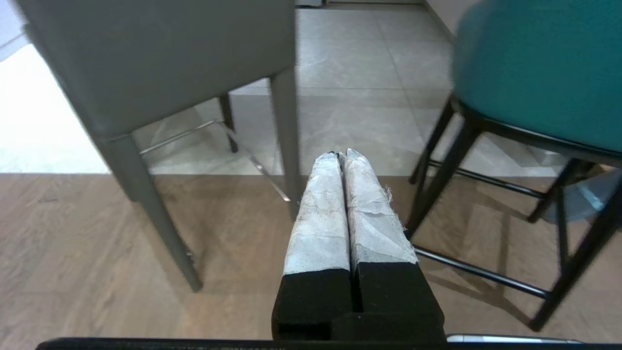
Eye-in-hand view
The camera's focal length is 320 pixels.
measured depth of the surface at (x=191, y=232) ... 38 in.
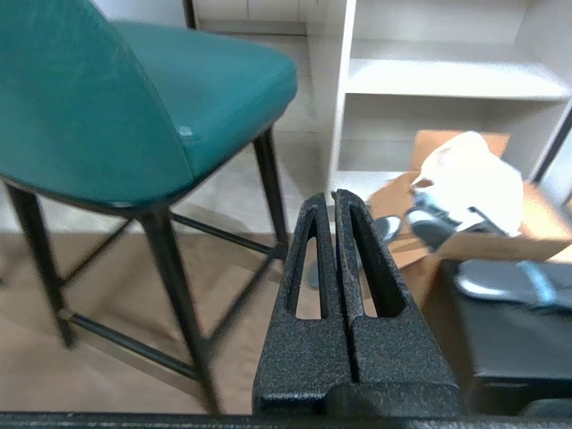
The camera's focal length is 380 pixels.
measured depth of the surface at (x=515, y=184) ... 33 in.
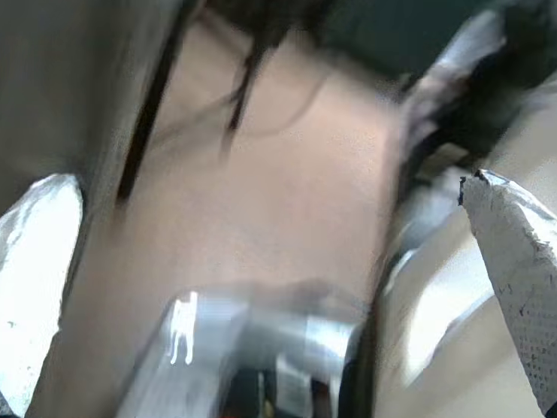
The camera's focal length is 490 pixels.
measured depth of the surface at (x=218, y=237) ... 45 in.
